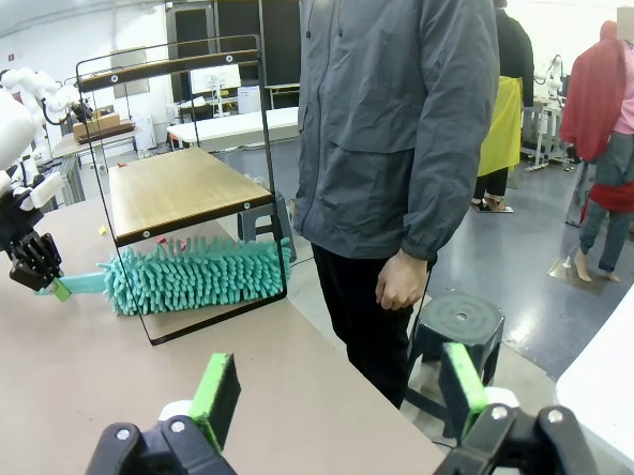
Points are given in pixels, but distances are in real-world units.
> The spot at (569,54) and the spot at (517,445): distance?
About 6.50 meters
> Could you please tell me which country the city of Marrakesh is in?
Morocco
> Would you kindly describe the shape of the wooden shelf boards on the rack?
The shelf boards are flat and rectangular.
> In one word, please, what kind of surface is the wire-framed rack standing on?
Table
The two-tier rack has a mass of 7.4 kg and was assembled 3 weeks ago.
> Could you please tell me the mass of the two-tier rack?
The two-tier rack has a mass of 7.4 kg.
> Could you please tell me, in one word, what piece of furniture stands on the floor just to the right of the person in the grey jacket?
Stool
